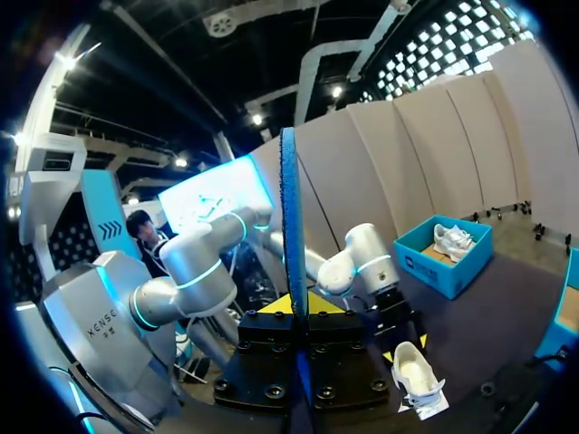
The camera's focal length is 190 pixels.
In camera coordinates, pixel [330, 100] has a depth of 512 cm.
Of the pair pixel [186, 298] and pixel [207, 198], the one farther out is pixel [207, 198].
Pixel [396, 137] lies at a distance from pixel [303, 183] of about 124 cm.
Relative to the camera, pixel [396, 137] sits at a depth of 183 cm.
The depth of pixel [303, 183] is 199 cm.
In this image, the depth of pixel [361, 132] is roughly 171 cm.
